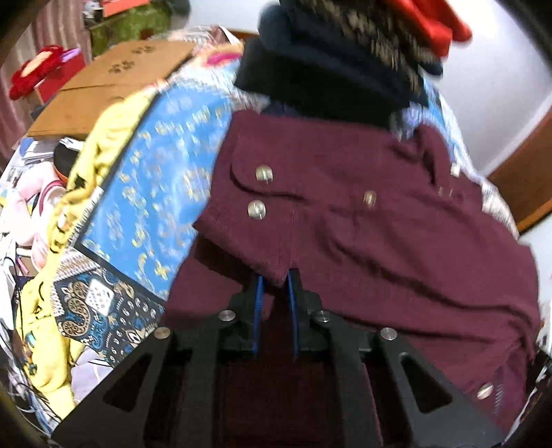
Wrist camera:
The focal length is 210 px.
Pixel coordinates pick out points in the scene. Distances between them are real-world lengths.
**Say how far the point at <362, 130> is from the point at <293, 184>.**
about 0.124 meters

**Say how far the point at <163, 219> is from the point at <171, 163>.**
about 0.049 meters

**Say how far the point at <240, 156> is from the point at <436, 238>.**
about 0.181 meters

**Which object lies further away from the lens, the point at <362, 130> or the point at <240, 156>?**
the point at <362, 130>

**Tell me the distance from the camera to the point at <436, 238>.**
about 0.148 meters

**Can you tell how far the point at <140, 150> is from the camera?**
about 0.162 meters

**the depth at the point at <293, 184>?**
about 0.150 meters

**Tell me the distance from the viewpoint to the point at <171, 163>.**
about 0.159 meters

